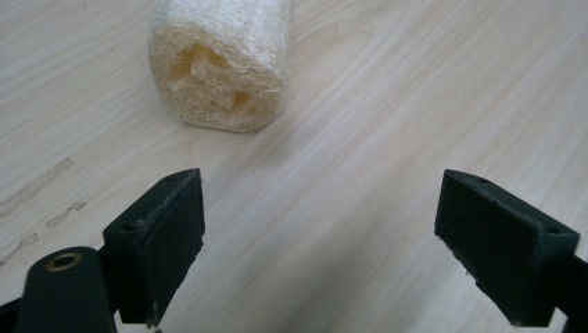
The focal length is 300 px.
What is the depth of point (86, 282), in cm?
5.5
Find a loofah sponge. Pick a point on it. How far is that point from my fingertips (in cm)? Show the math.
Where the fingertips would meet: at (319, 186), depth: about 11.4 cm
Loofah sponge: at (219, 39), depth: about 11.1 cm
Ahead = object depth - fingertip depth = 11.1 - 11.4 = -0.3 cm
Right of the fingertips: about -3.7 cm
Down from the fingertips: about -5.4 cm
Total distance = sqrt(ahead^2 + right^2 + down^2) = sqrt((-0.3)^2 + (-3.7)^2 + (-5.4)^2) = 6.6 cm
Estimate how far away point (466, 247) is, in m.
0.082
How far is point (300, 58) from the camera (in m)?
0.184
